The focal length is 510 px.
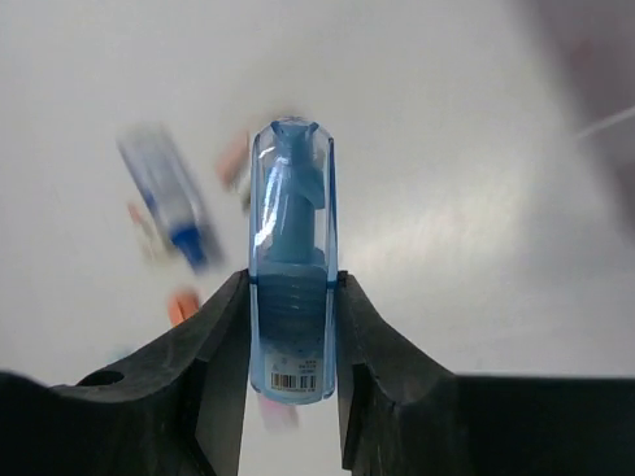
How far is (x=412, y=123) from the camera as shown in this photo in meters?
0.302

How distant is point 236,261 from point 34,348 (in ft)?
1.078

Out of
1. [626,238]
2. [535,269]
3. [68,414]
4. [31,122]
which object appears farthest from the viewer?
[31,122]

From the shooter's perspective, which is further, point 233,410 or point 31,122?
point 31,122

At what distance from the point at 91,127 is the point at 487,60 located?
1.200 ft

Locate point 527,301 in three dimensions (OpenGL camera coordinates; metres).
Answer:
(0.114, -0.034, -0.276)

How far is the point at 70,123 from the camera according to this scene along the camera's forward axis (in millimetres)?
491

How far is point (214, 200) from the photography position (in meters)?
0.395

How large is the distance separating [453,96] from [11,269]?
0.535m

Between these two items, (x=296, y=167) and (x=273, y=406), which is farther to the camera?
(x=273, y=406)

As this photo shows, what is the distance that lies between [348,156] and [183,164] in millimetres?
153

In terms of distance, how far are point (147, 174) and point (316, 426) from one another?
230mm

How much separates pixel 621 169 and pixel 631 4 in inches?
3.05

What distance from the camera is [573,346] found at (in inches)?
10.48

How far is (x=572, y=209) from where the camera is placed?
26.0 cm

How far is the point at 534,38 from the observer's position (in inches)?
10.25

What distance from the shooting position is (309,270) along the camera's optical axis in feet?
0.439

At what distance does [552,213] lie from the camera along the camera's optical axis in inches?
10.44

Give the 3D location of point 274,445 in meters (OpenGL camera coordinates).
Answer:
(-0.032, -0.155, -0.386)

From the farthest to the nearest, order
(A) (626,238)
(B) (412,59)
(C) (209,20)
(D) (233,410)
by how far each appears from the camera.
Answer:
(C) (209,20) > (B) (412,59) > (A) (626,238) > (D) (233,410)

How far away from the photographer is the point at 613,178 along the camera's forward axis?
24.8 centimetres

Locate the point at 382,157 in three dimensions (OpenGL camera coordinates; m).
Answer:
(0.040, 0.050, -0.314)
